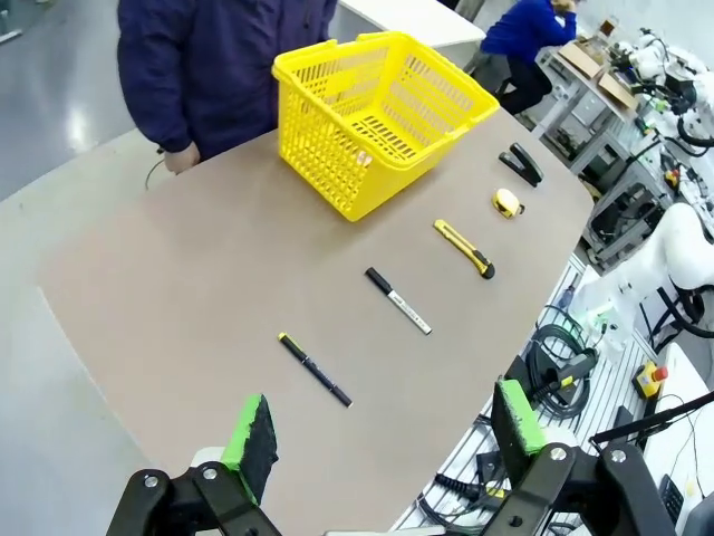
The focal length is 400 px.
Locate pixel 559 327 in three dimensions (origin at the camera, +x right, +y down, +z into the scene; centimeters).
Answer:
(51.0, 14.0, 91.5)

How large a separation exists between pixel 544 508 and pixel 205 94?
0.81m

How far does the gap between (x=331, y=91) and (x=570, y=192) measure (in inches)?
27.83

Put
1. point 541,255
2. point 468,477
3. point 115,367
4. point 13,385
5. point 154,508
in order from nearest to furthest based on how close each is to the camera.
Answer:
point 154,508 < point 115,367 < point 468,477 < point 541,255 < point 13,385

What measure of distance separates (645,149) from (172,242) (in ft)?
8.19

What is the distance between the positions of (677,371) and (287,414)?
46.16 inches

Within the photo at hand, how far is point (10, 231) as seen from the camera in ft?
4.07

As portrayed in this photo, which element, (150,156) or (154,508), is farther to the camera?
(150,156)

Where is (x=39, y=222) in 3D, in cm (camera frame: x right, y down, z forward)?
(-132.1, -20.5, 131.5)

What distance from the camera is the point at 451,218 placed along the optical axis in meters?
0.76

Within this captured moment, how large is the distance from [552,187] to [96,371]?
1056mm

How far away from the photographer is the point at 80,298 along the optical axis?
45.7cm

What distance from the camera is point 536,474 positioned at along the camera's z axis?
3.27 inches

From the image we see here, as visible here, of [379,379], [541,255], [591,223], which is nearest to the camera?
[379,379]

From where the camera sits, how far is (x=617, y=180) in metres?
2.13

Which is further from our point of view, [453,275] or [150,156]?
[150,156]

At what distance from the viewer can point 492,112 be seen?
25.40 inches

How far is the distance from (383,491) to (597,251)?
2.55m

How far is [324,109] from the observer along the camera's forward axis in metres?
0.50

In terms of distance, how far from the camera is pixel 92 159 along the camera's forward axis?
155.1 centimetres

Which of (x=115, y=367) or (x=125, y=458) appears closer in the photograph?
(x=115, y=367)

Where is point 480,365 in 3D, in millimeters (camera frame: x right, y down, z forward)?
(201, 151, 618)

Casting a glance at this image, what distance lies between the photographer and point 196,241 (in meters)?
0.56
